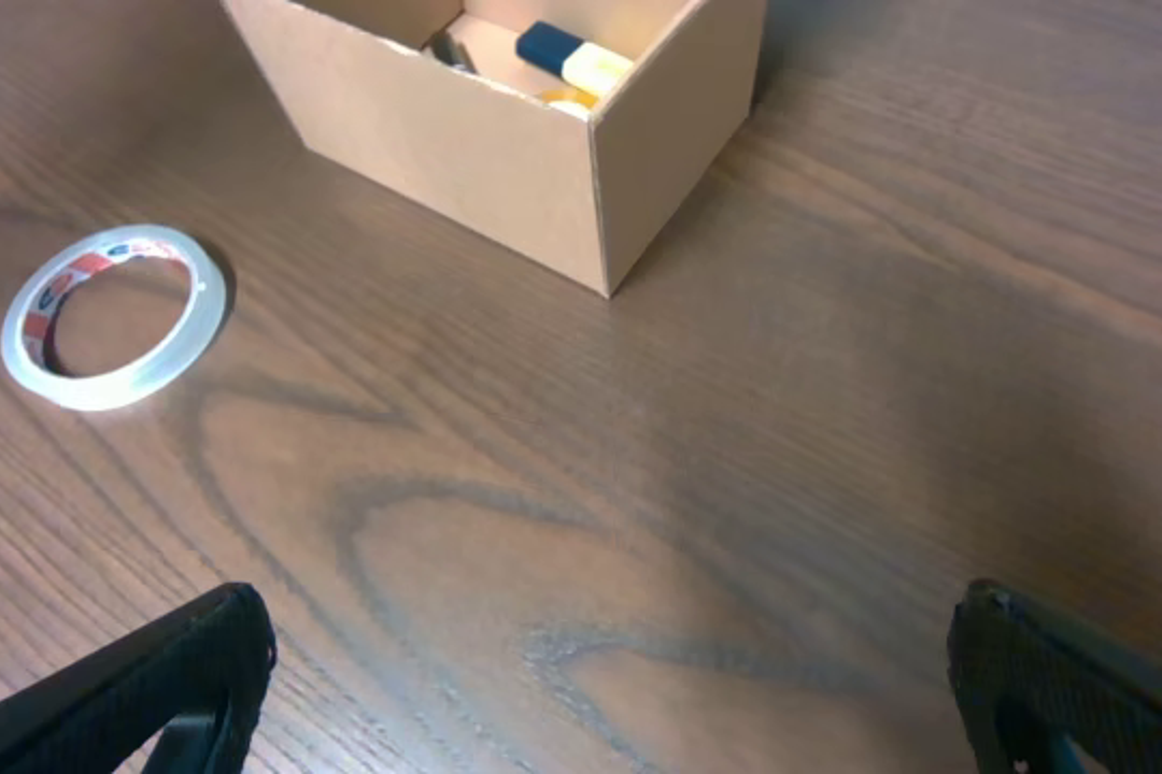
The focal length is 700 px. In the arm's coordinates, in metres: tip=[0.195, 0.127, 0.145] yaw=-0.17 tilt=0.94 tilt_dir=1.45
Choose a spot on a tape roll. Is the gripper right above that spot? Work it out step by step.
Tape roll: pixel (87, 394)
Spot straight below the gripper: (638, 720)
Gap right in the image: about -0.235 m
Gap up in the image: about 0.123 m
Image right, in the arm's axes = (cos(yaw), sin(yaw)) = (cos(-0.17), sin(-0.17)) = (0.986, -0.169)
Image up, in the arm's axes = (-sin(yaw), cos(yaw)) = (0.169, 0.986)
Move = gap right * image right + gap up * image up = -0.235 * (0.986, -0.169) + 0.123 * (0.169, 0.986) = (-0.211, 0.161) m
Target = tip + move = (0.195, 0.127) + (-0.211, 0.161) = (-0.016, 0.288) m
Distance to move = sqrt((-0.211)^2 + 0.161^2) = 0.265 m
Lined up (within 0.02 m)? 0.265 >= 0.02, so no
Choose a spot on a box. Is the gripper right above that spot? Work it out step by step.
Box: pixel (564, 183)
Spot straight below the gripper: (638, 720)
Gap right in the image: about -0.023 m
Gap up in the image: about 0.175 m
Image right, in the arm's axes = (cos(yaw), sin(yaw)) = (cos(-0.17), sin(-0.17)) = (0.986, -0.169)
Image up, in the arm's axes = (-sin(yaw), cos(yaw)) = (0.169, 0.986)
Move = gap right * image right + gap up * image up = -0.023 * (0.986, -0.169) + 0.175 * (0.169, 0.986) = (0.007, 0.176) m
Target = tip + move = (0.195, 0.127) + (0.007, 0.176) = (0.202, 0.303) m
Distance to move = sqrt(0.007^2 + 0.176^2) = 0.176 m
Lined up (within 0.02 m)? 0.176 >= 0.02, so no
